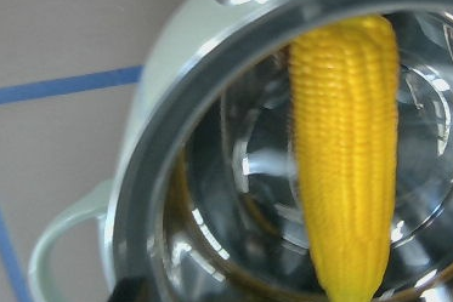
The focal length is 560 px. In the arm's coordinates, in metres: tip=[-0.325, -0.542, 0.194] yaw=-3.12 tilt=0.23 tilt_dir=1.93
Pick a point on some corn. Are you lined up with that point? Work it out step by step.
Corn: pixel (344, 64)
Spot straight below the gripper: (275, 110)
Gap right in the image ≈ 0.026 m
Gap up in the image ≈ 0.038 m
Image right, in the arm's axes = (cos(yaw), sin(yaw)) = (cos(-3.12), sin(-3.12)) = (-1.000, -0.022)
Image up, in the arm's axes = (-sin(yaw), cos(yaw)) = (0.022, -1.000)
Move = gap right × image right + gap up × image up = 0.026 × (-1.000, -0.022) + 0.038 × (0.022, -1.000) = (-0.025, -0.039) m
New position = tip + move = (-0.325, -0.542) + (-0.025, -0.039) = (-0.350, -0.581) m
Length of the move = √((-0.025)² + (-0.039)²) = 0.046 m
Lined up (within 0.02 m)? 0.046 ≥ 0.02, so no
